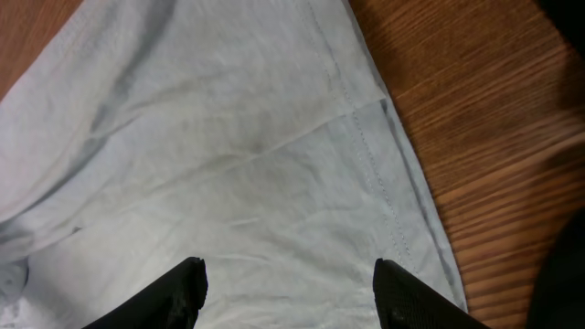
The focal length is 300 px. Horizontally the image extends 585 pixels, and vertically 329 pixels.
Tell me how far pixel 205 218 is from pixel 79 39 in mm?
167

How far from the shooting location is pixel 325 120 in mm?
165

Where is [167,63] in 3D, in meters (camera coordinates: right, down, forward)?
(-0.082, -0.067, 0.198)

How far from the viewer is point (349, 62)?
0.499 feet

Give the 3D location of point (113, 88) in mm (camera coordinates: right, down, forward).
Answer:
(-133, -57, 223)

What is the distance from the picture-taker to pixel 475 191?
5.72 inches

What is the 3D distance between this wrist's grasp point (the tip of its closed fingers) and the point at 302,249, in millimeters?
103

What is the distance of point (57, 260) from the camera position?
328 millimetres

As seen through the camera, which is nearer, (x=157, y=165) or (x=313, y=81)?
(x=313, y=81)

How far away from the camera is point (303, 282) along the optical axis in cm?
20.2

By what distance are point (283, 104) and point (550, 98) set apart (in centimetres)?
12.4

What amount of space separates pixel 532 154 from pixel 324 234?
4.46 inches

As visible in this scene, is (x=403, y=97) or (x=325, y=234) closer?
(x=403, y=97)

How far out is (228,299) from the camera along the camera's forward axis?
0.23 m

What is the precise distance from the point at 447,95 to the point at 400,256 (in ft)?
0.30

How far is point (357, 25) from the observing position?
14.6 cm

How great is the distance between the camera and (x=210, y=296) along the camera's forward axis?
0.24 metres

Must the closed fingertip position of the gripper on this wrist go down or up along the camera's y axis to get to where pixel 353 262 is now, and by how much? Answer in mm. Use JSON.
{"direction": "down", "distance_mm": 26}

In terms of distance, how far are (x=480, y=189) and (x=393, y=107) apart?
5.8 centimetres

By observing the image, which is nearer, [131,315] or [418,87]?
[131,315]

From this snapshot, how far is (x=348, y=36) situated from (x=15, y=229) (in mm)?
430

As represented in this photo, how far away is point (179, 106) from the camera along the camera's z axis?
203 millimetres

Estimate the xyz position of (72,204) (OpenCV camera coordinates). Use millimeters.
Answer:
(-211, 40, 286)

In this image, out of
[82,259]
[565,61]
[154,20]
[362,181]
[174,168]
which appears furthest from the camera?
[82,259]

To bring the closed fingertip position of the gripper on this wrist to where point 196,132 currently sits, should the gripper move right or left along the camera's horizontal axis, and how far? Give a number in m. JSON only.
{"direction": "left", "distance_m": 0.064}

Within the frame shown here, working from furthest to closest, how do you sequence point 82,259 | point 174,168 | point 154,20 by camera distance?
point 82,259 > point 174,168 > point 154,20

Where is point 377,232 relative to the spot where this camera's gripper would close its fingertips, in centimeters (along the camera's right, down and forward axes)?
(5.1, 0.5, 7.7)
